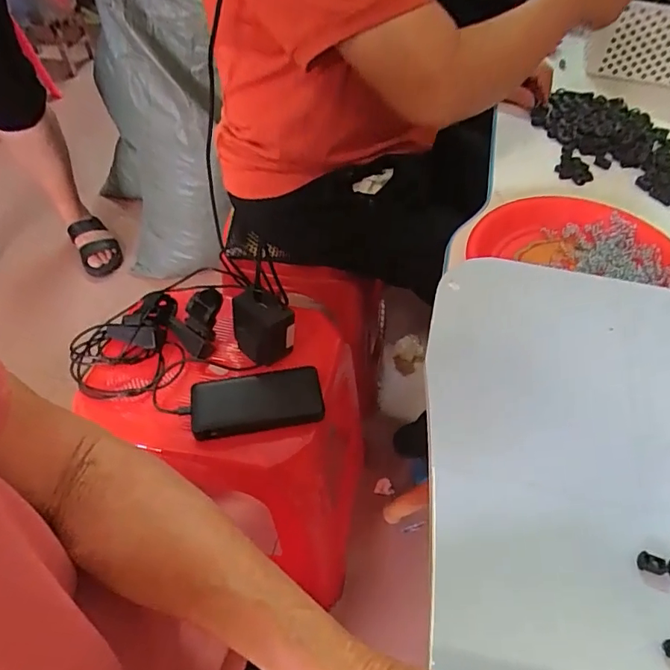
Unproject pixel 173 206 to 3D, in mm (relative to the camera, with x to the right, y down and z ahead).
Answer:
(-408, -325, 1302)

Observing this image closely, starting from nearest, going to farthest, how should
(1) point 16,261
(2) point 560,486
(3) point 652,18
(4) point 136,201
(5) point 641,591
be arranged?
(5) point 641,591 < (2) point 560,486 < (3) point 652,18 < (1) point 16,261 < (4) point 136,201

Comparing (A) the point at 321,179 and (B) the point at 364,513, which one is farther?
(B) the point at 364,513

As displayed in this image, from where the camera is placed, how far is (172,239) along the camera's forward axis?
1.39 m

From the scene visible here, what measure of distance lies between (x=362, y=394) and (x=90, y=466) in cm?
88.9

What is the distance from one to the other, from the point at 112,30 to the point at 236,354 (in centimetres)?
94.6

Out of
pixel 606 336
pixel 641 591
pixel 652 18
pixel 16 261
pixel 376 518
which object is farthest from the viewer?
pixel 16 261

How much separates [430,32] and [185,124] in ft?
2.75

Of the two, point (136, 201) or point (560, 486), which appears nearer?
point (560, 486)

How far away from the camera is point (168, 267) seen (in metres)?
1.47

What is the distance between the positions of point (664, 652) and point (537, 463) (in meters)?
0.12

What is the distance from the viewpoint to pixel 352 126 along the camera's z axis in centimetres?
63.8

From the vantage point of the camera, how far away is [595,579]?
28.2 cm

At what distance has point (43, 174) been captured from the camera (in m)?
1.56

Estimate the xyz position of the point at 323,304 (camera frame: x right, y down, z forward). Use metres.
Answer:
(-0.021, -0.057, 0.930)

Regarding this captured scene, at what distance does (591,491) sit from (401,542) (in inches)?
29.59

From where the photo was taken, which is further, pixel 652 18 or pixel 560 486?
pixel 652 18

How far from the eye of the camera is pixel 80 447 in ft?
0.97

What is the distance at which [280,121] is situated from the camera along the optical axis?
2.152 feet

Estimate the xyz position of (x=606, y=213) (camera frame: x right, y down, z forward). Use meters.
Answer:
(0.297, -0.133, 0.543)

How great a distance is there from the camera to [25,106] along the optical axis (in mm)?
1338

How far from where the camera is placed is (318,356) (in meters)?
0.75

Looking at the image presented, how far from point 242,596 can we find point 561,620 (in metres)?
0.18
